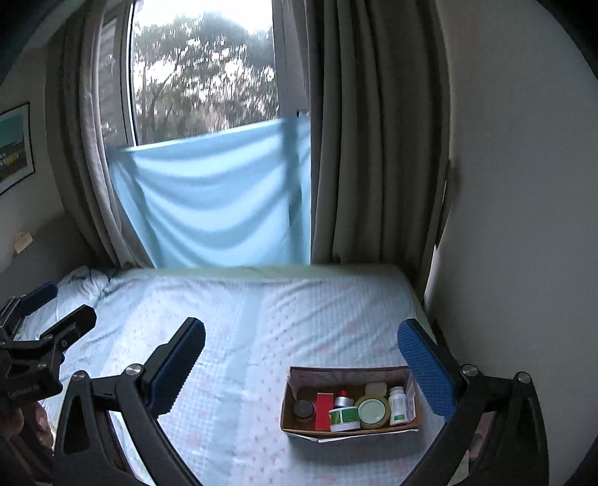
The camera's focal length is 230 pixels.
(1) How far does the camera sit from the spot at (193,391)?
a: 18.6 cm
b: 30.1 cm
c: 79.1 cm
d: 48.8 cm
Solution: d
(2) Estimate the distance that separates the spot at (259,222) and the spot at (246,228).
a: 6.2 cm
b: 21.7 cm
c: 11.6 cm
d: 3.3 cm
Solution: a
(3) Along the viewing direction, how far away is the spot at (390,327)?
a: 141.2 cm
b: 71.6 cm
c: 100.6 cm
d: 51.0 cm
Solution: b
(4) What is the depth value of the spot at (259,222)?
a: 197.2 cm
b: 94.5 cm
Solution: b
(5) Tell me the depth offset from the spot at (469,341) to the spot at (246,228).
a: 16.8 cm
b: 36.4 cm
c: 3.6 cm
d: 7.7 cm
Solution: b
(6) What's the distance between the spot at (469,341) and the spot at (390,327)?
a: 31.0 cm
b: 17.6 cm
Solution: a
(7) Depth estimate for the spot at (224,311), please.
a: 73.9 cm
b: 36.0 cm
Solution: a
